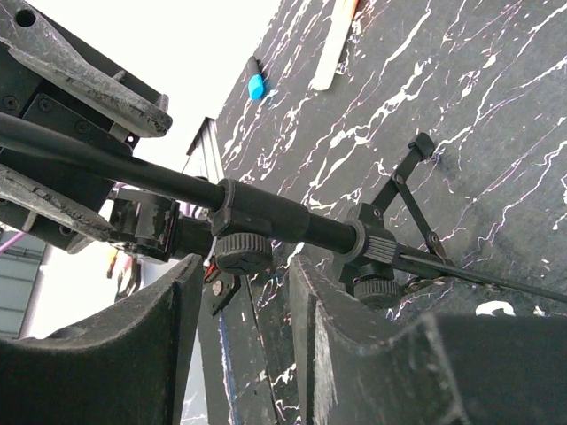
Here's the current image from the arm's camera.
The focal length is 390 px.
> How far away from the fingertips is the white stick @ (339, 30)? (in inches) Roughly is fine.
about 14 inches
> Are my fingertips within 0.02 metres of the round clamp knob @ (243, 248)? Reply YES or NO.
YES
